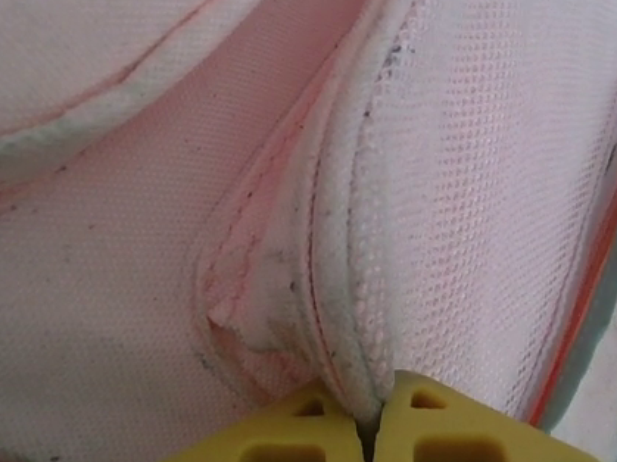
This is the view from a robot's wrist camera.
> Please verify whether the lens is less than 5 cm from pixel (352, 136).
no
> What depth would a depth sensor at the camera report for pixel (432, 409) in centimeters? A rough figure will do. Digits only.
8
> Distance of pixel (323, 389) from the lens in centimeters? A rough figure will do. Digits only.
9
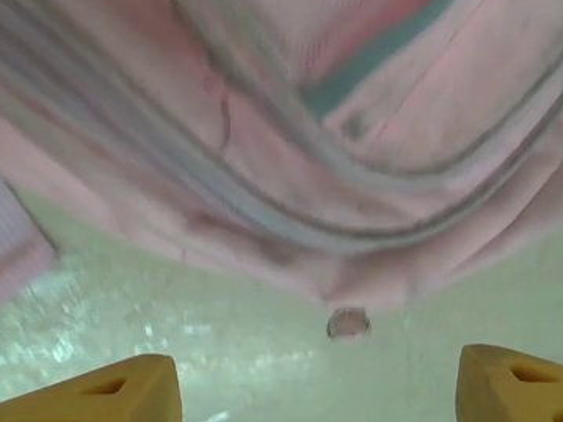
> Please verify whether the lens is less than 48 cm from pixel (90, 301).
yes
> What depth would a depth sensor at the camera report for pixel (405, 174) in centimeters? A rough figure will do. Digits only.
19
> Distance of pixel (66, 243) from the lens in centimeters? A rough figure will do. Digits only.
21
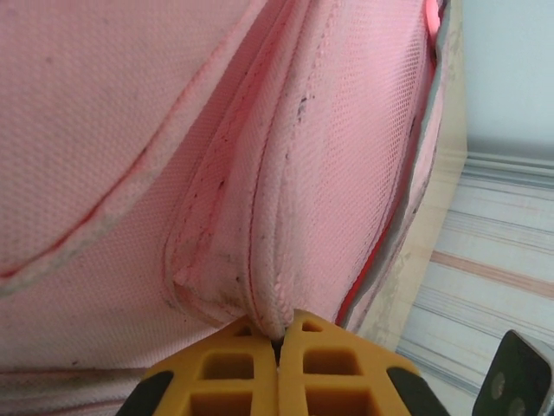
> Please verify whether the lens is less than 130 cm from pixel (496, 251).
yes
> What depth would a depth sensor at the camera report for pixel (239, 372) in centimeters? A rough figure will do. Digits only.
7
> Distance of pixel (459, 122) from the lens in centimeters? A rough figure will do. Digits only.
63
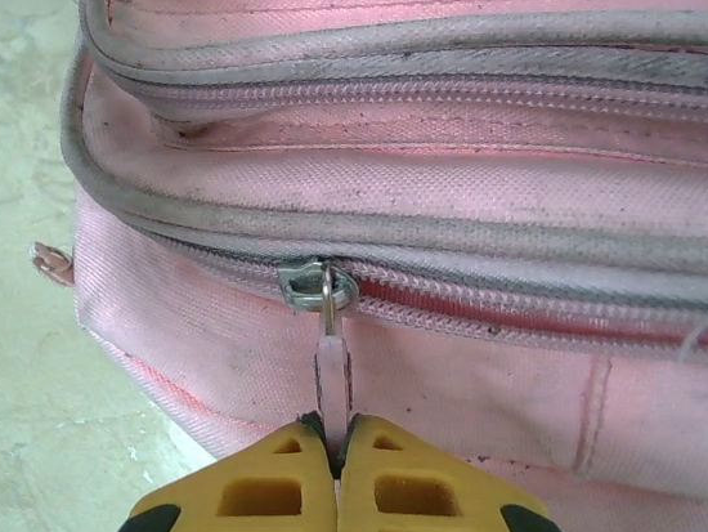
> Please verify whether the lens is less than 4 cm from pixel (389, 276).
no
> What depth would a depth sensor at the camera report for pixel (402, 387) in centimeters? A rough figure will do. Digits only.
10
> Distance of pixel (519, 478) from the lens in centimeters? A rough figure will do. Digits only.
10
